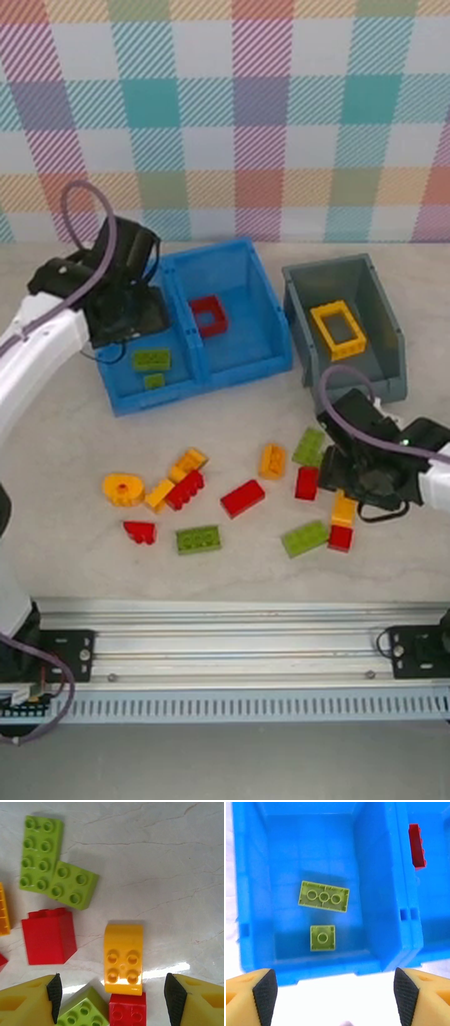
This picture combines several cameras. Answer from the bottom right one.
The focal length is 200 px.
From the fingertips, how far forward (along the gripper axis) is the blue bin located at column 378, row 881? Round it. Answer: 15 centimetres
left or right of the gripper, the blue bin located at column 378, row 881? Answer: right
